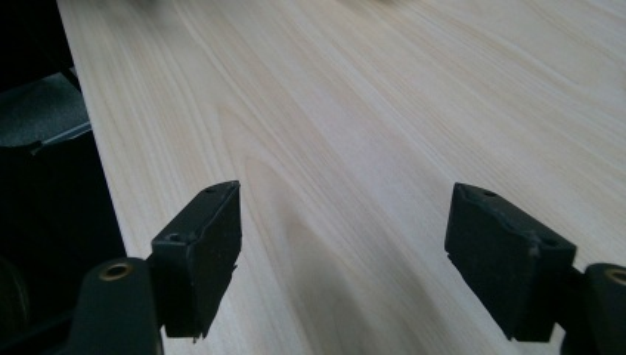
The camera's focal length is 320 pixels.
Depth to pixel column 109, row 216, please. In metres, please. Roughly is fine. About 0.27 metres.
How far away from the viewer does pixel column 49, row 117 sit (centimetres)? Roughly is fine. About 113 centimetres.
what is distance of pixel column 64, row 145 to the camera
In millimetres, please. About 315 millimetres.
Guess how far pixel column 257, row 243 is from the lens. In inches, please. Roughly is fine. About 5 inches.
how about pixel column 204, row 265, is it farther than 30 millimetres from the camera Yes.
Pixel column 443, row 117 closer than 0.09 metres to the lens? No.
